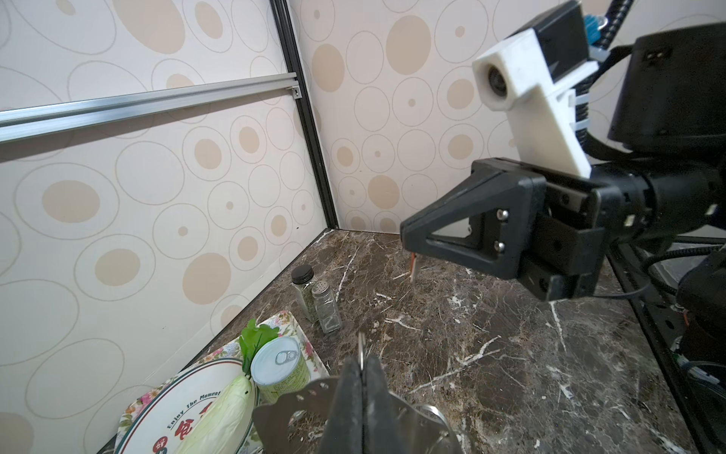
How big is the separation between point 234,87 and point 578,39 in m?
0.599

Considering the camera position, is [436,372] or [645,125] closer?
[645,125]

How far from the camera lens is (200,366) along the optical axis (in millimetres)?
443

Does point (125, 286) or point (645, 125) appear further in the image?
point (125, 286)

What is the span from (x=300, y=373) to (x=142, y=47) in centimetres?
56.4

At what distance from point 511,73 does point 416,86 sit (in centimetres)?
53.3

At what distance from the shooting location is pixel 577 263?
5.47 inches

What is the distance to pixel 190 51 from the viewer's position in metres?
0.491

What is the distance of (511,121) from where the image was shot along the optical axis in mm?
174

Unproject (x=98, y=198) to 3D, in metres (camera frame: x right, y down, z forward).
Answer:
(-0.408, -0.043, 0.394)

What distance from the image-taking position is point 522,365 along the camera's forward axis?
368 mm

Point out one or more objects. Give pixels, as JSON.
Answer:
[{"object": "red key", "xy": [413, 269]}]

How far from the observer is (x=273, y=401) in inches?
14.49

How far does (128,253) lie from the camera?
0.432 metres

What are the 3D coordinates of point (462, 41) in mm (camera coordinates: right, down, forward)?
(214, -363, 529)

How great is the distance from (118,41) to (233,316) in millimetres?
520

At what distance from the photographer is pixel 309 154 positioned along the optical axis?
0.813 meters

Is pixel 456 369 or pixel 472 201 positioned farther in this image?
pixel 456 369
